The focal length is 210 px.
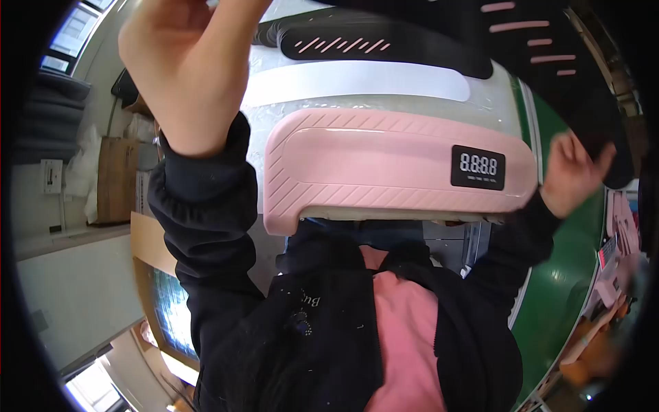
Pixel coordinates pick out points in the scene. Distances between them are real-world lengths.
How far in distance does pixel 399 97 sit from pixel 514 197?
265 millimetres

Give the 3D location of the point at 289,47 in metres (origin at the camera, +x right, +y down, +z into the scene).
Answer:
(-0.079, -0.273, 0.290)

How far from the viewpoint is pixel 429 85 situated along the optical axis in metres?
0.300

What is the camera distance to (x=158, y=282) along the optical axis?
2.553ft

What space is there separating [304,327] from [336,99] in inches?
12.79

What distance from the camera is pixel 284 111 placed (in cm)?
31.6

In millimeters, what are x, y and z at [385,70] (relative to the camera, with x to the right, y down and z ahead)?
(86, -227, 301)

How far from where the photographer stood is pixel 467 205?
271mm

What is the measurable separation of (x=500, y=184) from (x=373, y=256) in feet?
0.924

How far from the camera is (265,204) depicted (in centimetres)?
28.8

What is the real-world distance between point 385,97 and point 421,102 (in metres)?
0.063

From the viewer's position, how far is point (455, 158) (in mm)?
260

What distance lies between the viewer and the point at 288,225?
11.39 inches

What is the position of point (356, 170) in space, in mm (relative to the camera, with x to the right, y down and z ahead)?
(28, -43, 270)

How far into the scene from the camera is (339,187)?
0.903 ft

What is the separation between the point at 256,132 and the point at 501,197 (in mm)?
420

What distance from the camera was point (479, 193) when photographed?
0.267m

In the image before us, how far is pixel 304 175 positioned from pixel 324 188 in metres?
0.031
